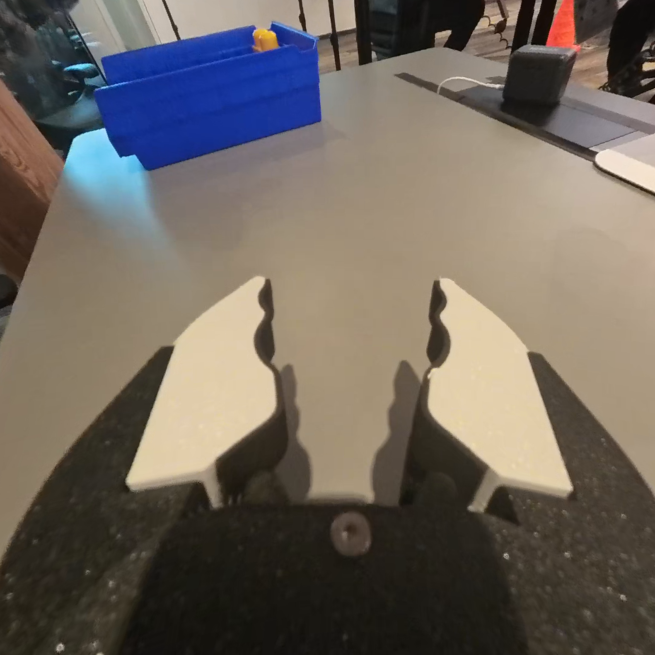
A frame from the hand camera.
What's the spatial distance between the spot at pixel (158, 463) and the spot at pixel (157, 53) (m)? Best guess: 0.689 m.
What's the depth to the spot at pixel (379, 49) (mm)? I'd say 2117 mm.
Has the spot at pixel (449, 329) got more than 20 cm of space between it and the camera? Nope.
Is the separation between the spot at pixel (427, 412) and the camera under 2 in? Nope.
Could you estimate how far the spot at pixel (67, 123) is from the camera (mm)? Approximately 1867 mm.
